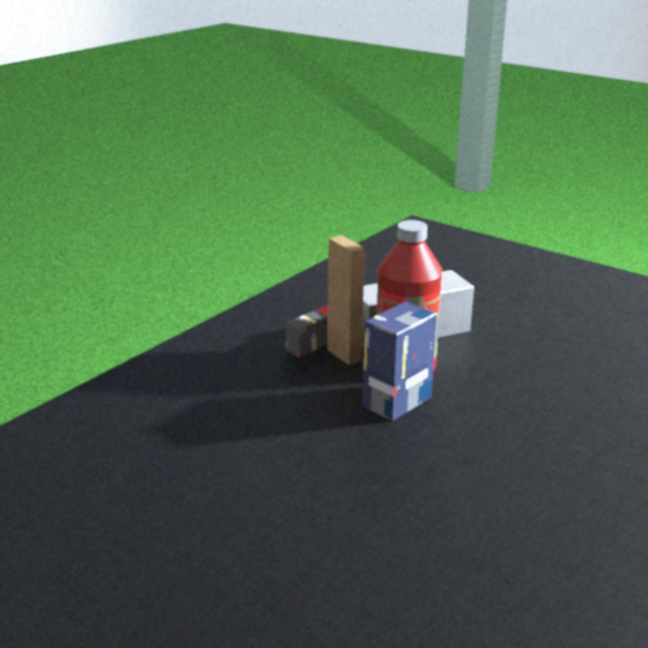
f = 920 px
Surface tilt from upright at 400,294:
0°
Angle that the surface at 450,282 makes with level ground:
0°
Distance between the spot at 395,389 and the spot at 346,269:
15.0 centimetres
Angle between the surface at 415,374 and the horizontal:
90°
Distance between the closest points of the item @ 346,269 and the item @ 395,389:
6.4 centimetres
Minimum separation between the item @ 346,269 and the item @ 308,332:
0.9 centimetres
